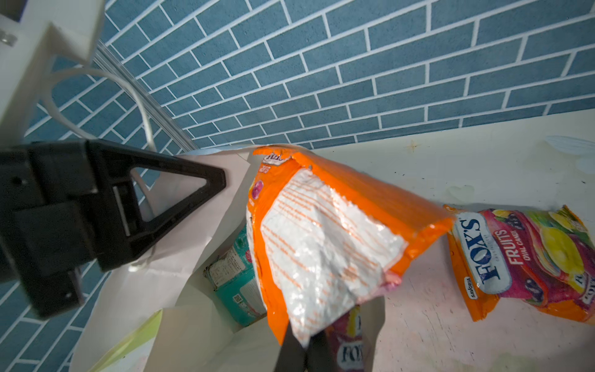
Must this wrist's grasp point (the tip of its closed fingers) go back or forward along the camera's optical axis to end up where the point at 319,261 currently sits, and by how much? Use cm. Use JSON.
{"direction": "back", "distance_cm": 2.4}

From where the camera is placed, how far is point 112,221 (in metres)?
0.11

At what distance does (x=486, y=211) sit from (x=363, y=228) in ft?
0.99

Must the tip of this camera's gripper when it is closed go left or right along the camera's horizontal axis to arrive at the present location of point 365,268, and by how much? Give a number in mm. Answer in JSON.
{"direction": "right", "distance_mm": 21}

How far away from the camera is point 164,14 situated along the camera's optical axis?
0.43 metres

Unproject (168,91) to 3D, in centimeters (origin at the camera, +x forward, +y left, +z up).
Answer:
(59.0, 38.0, 27.4)

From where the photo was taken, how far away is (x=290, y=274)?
7.4 cm

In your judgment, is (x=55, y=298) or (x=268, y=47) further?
(x=268, y=47)

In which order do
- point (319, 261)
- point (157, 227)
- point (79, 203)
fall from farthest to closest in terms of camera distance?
point (157, 227), point (79, 203), point (319, 261)

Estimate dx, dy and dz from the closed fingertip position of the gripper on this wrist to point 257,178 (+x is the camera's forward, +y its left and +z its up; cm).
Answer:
(1.6, 2.3, 5.8)

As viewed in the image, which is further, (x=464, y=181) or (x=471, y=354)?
(x=464, y=181)

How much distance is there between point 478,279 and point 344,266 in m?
0.26

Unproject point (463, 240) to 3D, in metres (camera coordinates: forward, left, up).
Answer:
(0.263, -0.201, -0.053)

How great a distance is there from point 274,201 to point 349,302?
0.04m

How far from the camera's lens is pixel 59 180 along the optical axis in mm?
87

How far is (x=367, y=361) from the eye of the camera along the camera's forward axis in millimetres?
85

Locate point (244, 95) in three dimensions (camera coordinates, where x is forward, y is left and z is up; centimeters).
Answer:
(52.8, 14.6, 23.4)

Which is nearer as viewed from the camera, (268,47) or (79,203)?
(79,203)

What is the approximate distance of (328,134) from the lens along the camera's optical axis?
21.70 inches

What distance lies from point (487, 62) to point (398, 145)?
180 mm

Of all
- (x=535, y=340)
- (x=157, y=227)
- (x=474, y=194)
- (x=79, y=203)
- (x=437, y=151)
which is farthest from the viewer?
(x=437, y=151)

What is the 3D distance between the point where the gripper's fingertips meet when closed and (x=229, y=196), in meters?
0.11

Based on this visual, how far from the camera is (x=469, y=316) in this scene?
10.04 inches

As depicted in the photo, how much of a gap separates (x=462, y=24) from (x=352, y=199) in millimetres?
413

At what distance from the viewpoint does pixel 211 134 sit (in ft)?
2.24

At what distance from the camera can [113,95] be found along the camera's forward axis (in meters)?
0.56

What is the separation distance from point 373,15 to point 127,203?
16.27 inches
